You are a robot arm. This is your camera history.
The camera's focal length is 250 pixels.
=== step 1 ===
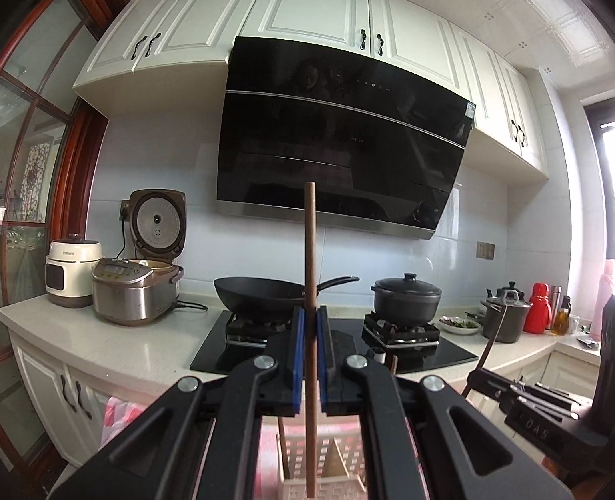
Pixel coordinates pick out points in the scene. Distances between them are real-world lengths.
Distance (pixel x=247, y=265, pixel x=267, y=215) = 22 centimetres
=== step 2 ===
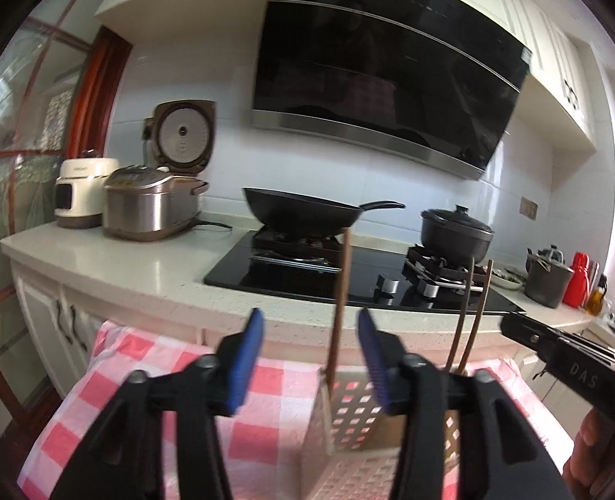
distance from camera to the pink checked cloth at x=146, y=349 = 32 centimetres
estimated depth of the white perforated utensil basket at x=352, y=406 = 19 centimetres
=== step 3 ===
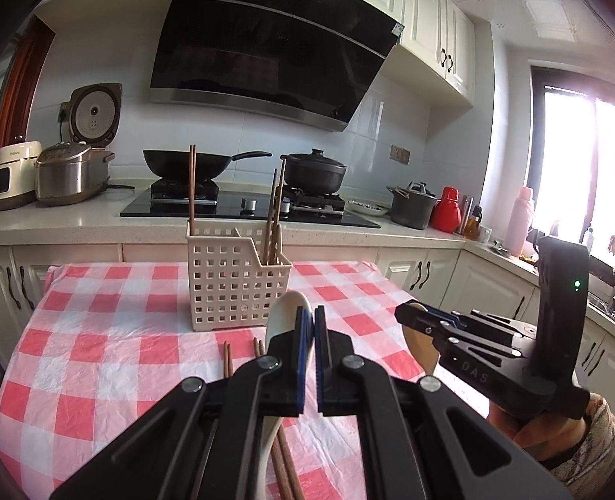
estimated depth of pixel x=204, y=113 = 87 centimetres
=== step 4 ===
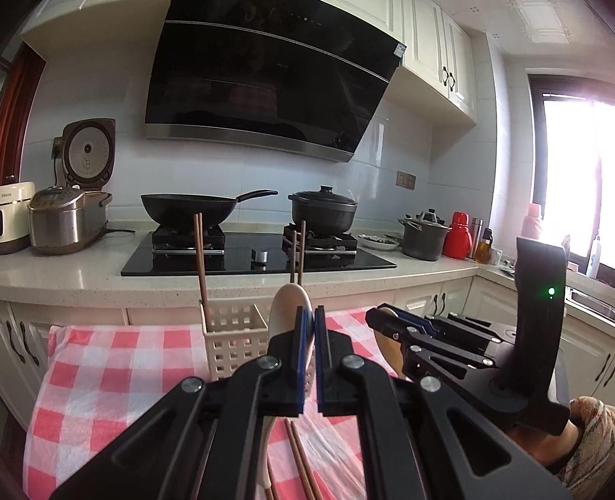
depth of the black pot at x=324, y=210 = 78 centimetres
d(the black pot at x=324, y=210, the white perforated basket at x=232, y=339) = 60 centimetres
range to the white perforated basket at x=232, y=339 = 24 centimetres
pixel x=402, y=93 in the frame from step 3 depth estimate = 125 centimetres
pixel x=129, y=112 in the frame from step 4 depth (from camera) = 68 centimetres
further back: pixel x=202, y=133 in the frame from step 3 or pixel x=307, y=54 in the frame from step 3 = Pixel x=202, y=133 in the frame from step 3
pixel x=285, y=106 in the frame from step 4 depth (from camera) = 81 centimetres
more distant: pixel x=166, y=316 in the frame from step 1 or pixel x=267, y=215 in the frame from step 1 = Pixel x=267, y=215 in the frame from step 1
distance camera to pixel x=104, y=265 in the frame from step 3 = 41 centimetres
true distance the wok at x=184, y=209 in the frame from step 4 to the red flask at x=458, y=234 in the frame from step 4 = 118 centimetres
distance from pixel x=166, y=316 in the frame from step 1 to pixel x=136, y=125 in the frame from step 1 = 89 centimetres
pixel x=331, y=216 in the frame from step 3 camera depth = 84 centimetres
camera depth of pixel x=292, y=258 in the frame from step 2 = 56 centimetres
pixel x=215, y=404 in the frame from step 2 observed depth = 6 centimetres
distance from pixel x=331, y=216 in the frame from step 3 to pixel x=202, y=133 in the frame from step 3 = 66 centimetres
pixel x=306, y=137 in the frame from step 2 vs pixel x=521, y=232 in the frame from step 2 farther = Pixel x=521, y=232 in the frame from step 2
